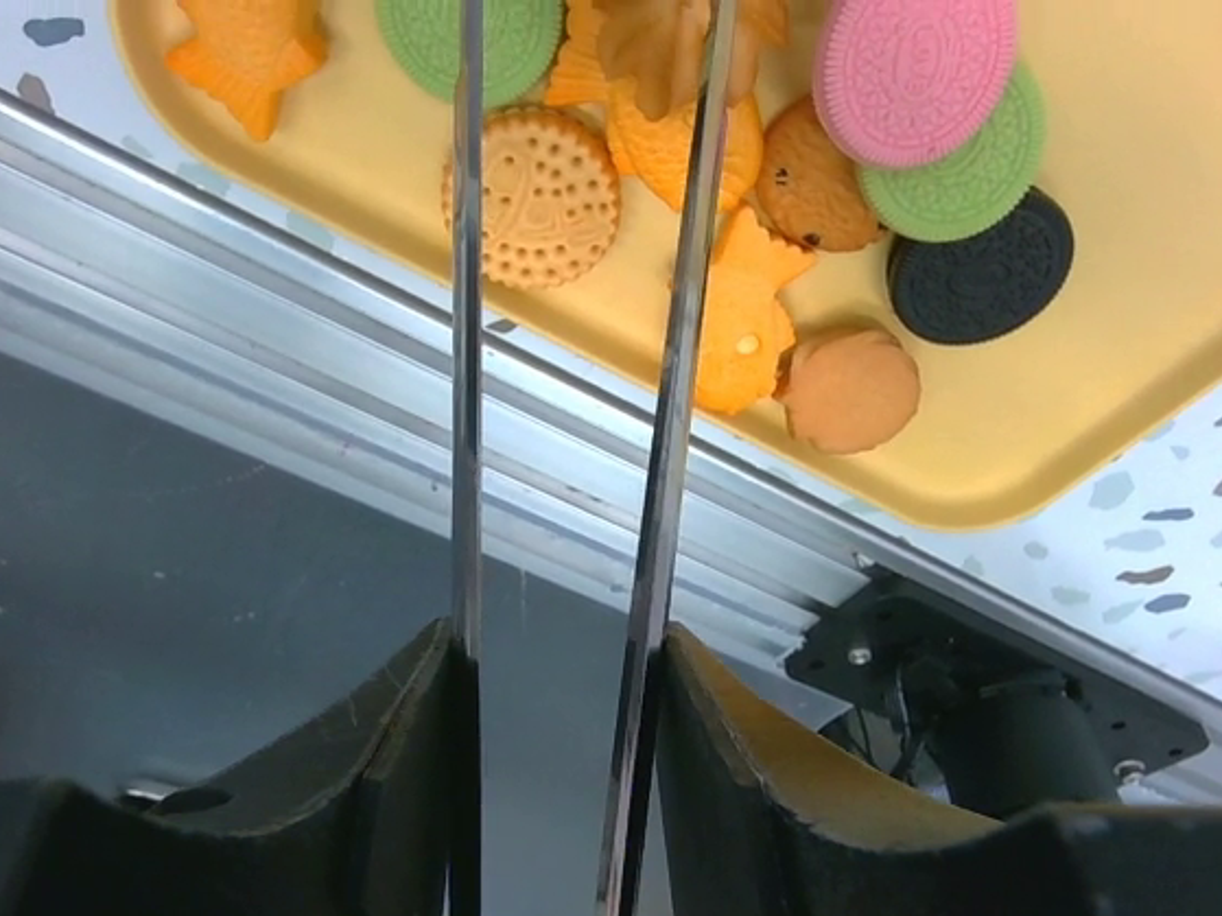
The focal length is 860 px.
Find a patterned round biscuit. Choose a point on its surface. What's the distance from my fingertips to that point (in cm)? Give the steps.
Where the fingertips would meet: pixel (558, 641), depth ≈ 14.9 cm
Patterned round biscuit: pixel (532, 197), depth ≈ 22.4 cm
Ahead = object depth - fingertip depth = 22.4 - 14.9 = 7.5 cm
Right of the fingertips ≈ -0.7 cm
Down from the fingertips ≈ -10.7 cm
Distance = √(ahead² + right² + down²) = √(7.5² + (-0.7)² + (-10.7)²) = 13.1 cm
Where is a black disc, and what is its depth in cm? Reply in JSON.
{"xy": [976, 267], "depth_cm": 22.7}
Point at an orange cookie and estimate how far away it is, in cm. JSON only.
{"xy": [656, 44], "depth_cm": 18.4}
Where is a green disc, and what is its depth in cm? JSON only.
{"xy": [969, 180], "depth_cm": 20.4}
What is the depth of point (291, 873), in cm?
5.4
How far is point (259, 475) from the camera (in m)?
0.319
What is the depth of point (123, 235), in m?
0.254
